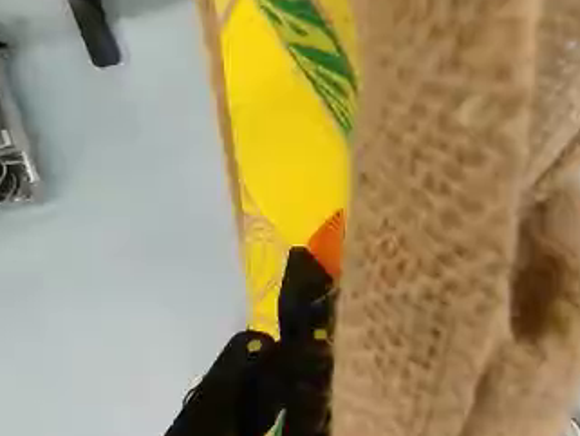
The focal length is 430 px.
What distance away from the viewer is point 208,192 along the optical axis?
1.239 metres

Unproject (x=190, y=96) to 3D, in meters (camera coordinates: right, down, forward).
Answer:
(-0.265, -0.331, 1.186)

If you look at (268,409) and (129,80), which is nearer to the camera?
(268,409)

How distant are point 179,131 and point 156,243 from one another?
318 mm

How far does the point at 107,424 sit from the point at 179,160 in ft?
2.604

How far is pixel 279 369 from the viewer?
131 millimetres

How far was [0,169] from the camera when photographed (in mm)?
1115

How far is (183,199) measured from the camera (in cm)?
124.9

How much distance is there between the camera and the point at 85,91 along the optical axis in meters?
1.204

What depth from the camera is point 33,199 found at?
4.190 feet

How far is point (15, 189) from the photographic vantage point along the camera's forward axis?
115.8 cm

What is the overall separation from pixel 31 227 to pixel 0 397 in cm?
50.4

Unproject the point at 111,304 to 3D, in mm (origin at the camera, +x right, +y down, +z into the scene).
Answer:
(-488, 233, 1326)

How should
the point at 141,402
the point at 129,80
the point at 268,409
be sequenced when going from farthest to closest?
the point at 141,402
the point at 129,80
the point at 268,409

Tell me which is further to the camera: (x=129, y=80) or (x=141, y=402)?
(x=141, y=402)

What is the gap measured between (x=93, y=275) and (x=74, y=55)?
1.971ft

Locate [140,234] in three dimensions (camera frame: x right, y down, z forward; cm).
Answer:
(-40.5, 3.8, 127.7)

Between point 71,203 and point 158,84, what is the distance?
0.403 m

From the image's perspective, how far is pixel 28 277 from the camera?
4.346 feet

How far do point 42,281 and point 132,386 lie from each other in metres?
0.388

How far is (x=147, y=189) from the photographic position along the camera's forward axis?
1249mm

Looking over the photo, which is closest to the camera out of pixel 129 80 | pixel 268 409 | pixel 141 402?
pixel 268 409
